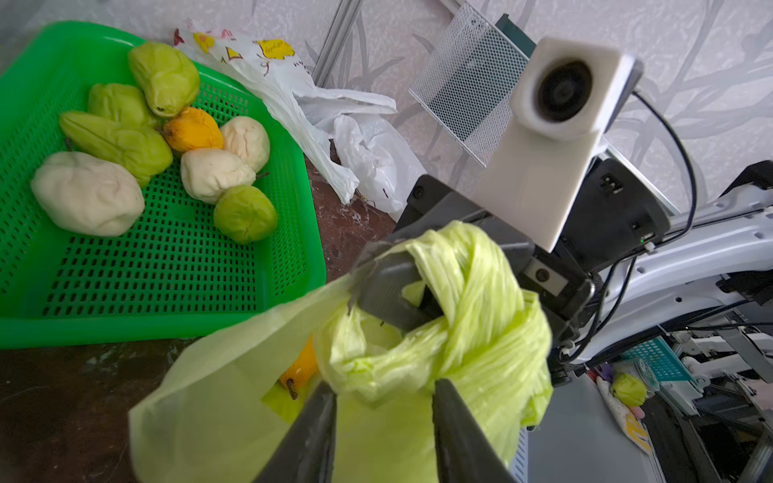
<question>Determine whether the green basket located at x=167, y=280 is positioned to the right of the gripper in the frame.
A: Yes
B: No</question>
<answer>B</answer>
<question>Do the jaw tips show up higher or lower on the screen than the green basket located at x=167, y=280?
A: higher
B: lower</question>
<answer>B</answer>
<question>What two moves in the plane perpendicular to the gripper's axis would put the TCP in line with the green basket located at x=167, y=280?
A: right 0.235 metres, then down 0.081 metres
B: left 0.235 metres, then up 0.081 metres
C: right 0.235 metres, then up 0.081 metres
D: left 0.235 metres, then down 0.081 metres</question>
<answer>D</answer>
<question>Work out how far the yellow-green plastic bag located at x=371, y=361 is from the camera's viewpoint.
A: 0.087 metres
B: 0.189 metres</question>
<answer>A</answer>
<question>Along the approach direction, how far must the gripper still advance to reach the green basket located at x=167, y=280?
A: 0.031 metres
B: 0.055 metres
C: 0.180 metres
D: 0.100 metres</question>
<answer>C</answer>
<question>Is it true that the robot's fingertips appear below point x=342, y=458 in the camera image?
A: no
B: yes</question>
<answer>A</answer>
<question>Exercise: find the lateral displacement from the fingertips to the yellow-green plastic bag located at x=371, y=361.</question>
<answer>left 0.004 metres</answer>
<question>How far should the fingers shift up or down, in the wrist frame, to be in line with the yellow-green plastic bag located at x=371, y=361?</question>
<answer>up 0.016 metres</answer>
